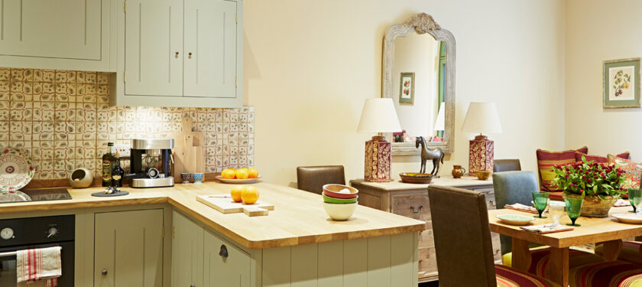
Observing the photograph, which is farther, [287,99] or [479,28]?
[479,28]

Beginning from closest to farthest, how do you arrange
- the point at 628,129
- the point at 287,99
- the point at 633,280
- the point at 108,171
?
1. the point at 633,280
2. the point at 108,171
3. the point at 287,99
4. the point at 628,129

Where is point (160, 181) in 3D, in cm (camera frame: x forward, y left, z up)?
(340, 100, -23)

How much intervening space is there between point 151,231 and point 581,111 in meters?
4.27

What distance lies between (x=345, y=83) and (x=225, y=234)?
2.48 meters

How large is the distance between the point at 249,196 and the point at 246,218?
0.79 feet

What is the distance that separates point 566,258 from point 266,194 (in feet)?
5.17

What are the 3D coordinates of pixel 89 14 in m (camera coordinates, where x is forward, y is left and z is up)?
(3.10, 1.31, 0.72)

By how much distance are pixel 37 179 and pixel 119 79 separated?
84 centimetres

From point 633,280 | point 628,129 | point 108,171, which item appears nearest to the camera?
point 633,280

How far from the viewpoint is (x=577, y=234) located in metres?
2.44

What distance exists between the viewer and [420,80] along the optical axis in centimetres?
461

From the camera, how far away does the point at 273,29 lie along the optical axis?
4059 millimetres

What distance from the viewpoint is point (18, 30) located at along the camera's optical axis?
115 inches

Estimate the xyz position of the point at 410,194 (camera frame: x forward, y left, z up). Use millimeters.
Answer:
(3965, -649, -364)

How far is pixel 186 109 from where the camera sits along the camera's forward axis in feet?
12.3

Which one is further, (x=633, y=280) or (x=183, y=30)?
(x=183, y=30)

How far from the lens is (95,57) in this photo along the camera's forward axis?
3.12 meters

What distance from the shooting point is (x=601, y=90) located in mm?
5168

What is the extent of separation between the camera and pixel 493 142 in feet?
15.4

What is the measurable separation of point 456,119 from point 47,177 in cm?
326

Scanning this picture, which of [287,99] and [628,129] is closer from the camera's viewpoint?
[287,99]

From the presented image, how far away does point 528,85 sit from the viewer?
5.30 m
